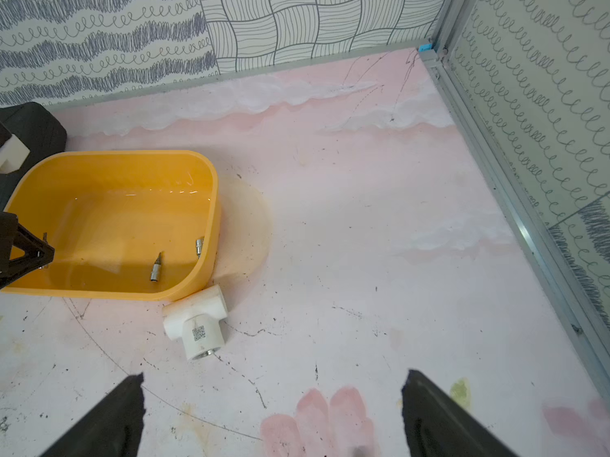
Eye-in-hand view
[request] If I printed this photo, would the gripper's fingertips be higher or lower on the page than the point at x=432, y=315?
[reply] Lower.
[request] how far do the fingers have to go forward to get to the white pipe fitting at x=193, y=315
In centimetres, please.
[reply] 14.4 cm.
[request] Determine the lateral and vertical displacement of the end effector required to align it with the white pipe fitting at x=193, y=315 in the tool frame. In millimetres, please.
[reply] 77 mm left; 103 mm down.
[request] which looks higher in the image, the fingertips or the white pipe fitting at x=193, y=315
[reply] The white pipe fitting at x=193, y=315.
